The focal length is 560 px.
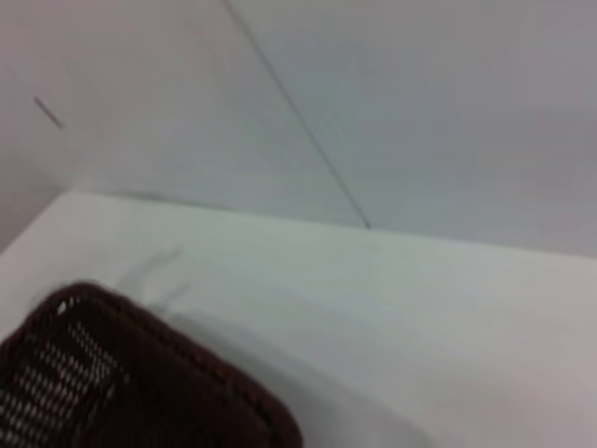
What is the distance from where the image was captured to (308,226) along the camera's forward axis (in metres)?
0.509

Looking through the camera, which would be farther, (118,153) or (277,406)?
(118,153)

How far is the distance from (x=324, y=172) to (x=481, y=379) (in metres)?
0.185

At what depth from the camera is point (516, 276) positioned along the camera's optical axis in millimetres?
365

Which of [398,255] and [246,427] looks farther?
[398,255]

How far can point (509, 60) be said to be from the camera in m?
0.259

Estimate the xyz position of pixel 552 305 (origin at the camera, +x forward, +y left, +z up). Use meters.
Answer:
(0.338, -0.147, -0.048)

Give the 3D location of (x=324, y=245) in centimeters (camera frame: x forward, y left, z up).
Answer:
(47.9, -1.6, -1.7)

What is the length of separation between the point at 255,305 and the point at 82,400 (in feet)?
0.488

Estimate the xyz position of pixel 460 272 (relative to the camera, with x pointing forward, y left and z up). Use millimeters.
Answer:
(388, -107, -32)

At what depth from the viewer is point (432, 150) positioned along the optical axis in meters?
0.340

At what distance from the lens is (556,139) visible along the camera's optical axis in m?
0.285

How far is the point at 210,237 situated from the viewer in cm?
57.2

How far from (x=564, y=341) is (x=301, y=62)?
219mm

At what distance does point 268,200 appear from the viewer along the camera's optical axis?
0.522 m

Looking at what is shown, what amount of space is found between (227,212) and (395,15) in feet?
1.167

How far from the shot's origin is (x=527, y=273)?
14.27 inches

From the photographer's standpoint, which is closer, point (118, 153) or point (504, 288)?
point (504, 288)

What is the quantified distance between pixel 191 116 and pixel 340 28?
0.199 m

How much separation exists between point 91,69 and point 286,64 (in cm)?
22.6

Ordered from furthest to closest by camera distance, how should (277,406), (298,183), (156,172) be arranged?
(156,172), (298,183), (277,406)

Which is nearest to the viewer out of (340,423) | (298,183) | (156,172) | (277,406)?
(277,406)

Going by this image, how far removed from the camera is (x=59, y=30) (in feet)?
1.498
